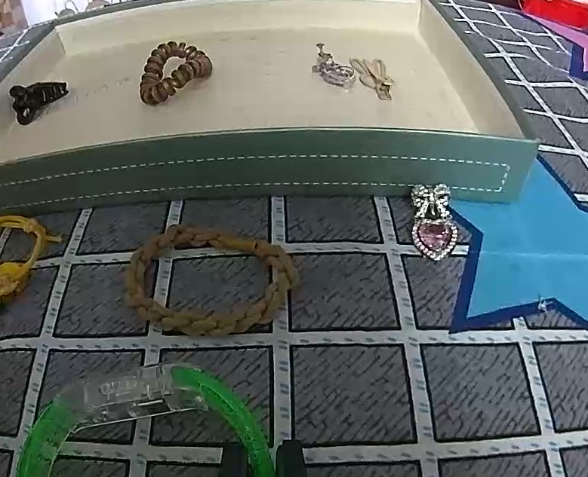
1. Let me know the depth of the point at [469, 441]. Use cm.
Roughly 12.3 centimetres.
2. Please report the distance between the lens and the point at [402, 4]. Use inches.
Approximately 12.5 inches.
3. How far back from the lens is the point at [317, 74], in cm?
Estimated at 27.0 centimetres.
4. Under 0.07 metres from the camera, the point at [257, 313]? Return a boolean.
false
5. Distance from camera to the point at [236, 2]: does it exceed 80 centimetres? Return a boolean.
false
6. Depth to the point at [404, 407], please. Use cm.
It's 13.2 centimetres away.
